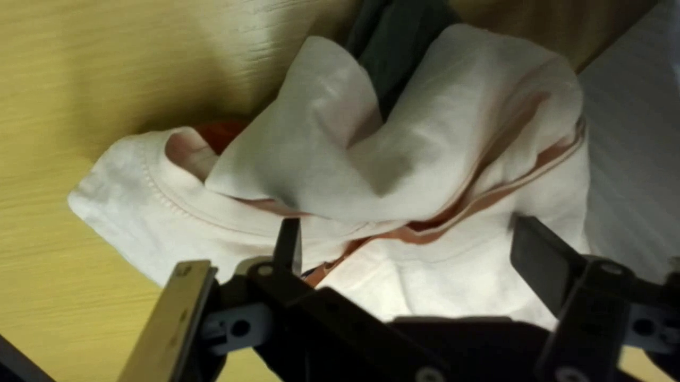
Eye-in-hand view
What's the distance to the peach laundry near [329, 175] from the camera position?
14.9 cm
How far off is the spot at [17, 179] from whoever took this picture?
25.1 cm
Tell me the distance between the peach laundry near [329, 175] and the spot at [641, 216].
11.6 cm
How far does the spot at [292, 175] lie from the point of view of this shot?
15.1 cm
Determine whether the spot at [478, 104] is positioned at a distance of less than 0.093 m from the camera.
no
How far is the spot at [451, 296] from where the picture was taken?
19.5 cm
